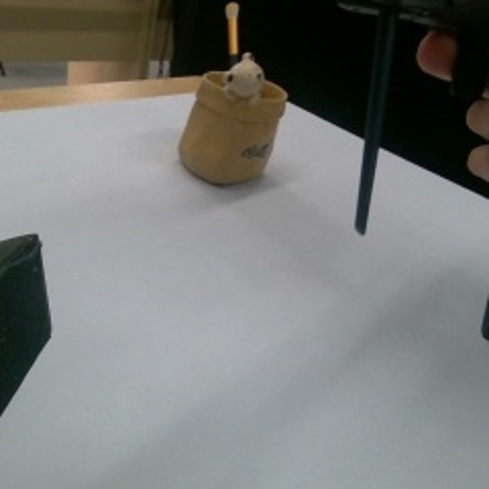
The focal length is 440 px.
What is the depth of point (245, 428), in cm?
20.0
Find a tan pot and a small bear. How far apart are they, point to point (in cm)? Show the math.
Tan pot: at (231, 129), depth ~ 35.1 cm
Small bear: at (245, 76), depth ~ 32.4 cm
Gap across the image ~ 3.4 cm
Depth gap = 35.1 - 32.4 = 2.7 cm
Total distance = sqrt(gap across the image**2 + depth gap**2) = sqrt(3.4**2 + 2.7**2) = 4.3 cm
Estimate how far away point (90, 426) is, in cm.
18.4
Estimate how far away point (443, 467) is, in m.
0.20
